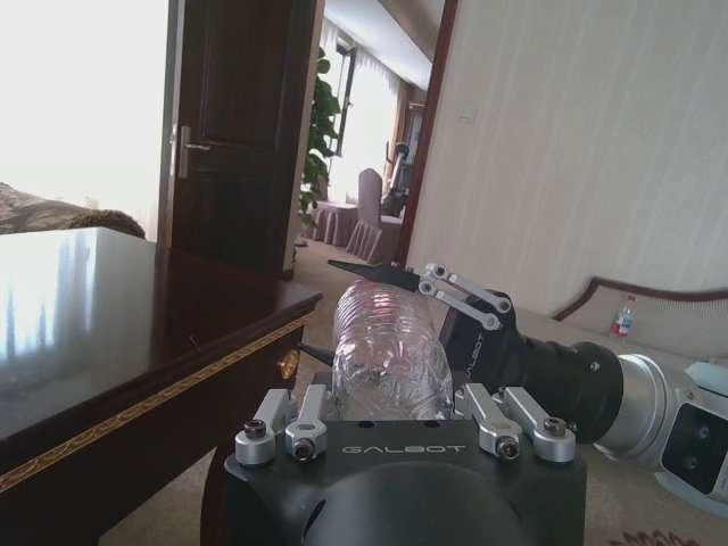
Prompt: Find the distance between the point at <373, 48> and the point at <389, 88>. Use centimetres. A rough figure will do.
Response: 57

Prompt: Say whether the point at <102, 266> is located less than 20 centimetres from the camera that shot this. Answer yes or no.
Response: No.

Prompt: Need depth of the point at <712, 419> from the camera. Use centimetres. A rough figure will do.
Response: 25

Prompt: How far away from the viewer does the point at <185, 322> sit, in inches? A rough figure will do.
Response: 19

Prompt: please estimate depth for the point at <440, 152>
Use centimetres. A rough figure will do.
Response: 226

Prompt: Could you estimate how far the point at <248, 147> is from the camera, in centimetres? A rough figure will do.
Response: 233

